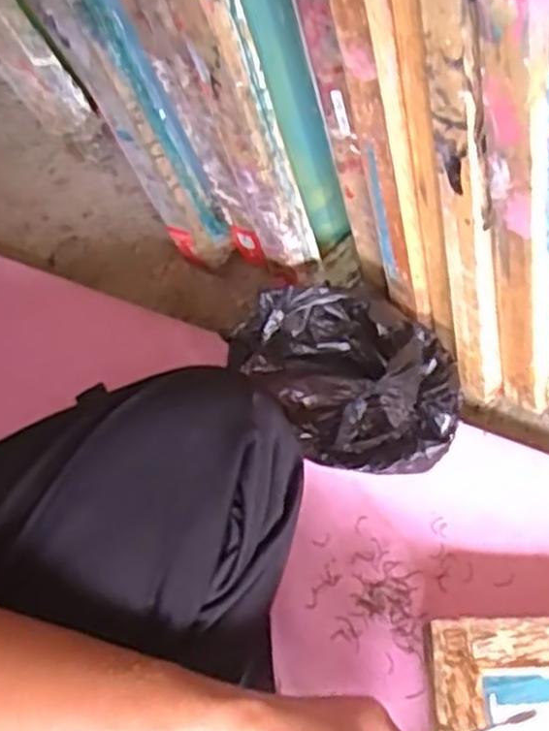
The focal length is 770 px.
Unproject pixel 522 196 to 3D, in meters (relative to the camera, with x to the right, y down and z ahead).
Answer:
(0.168, -0.114, 0.493)

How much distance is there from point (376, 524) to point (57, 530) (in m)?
0.273

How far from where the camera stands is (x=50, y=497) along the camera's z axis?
0.481 meters

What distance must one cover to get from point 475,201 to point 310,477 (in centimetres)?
27.2

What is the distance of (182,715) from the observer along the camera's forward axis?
447 millimetres

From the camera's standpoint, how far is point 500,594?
62.4 centimetres

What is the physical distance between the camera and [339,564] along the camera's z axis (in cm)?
64.0

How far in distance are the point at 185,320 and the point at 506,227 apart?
1.135 ft

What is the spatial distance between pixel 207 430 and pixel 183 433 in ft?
0.048

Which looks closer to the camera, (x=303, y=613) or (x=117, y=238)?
(x=303, y=613)

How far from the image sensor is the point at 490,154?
0.485 metres

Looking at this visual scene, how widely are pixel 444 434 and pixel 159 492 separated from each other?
0.252m

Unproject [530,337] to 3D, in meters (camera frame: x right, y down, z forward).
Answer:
(0.208, -0.022, 0.606)

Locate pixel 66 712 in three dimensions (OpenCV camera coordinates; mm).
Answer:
(-100, 169, 422)

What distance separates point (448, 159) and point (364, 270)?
20.9 cm

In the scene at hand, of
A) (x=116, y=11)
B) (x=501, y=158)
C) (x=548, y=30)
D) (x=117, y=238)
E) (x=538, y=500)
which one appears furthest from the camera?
(x=117, y=238)

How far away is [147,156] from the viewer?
66.7 cm

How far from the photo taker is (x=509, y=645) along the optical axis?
1.860 feet

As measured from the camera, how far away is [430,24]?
447 millimetres

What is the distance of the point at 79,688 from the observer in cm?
42.9

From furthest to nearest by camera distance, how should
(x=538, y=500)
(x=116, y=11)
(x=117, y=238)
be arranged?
(x=117, y=238) > (x=538, y=500) > (x=116, y=11)

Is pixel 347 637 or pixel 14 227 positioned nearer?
pixel 347 637

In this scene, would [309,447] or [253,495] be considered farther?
[309,447]
